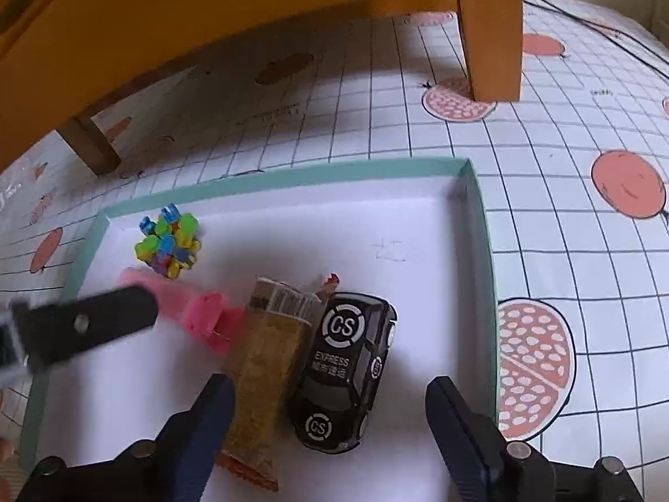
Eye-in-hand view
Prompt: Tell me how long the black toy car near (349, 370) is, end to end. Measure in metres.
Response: 0.072 m

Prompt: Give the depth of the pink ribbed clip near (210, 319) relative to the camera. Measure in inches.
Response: 6.6 in

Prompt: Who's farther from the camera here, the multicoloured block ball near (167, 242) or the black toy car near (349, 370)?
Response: The multicoloured block ball

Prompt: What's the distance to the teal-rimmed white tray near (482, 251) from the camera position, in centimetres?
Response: 15.5 cm

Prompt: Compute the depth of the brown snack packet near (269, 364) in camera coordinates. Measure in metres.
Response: 0.152 m

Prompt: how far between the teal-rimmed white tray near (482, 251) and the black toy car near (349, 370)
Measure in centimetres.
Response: 8.5 cm

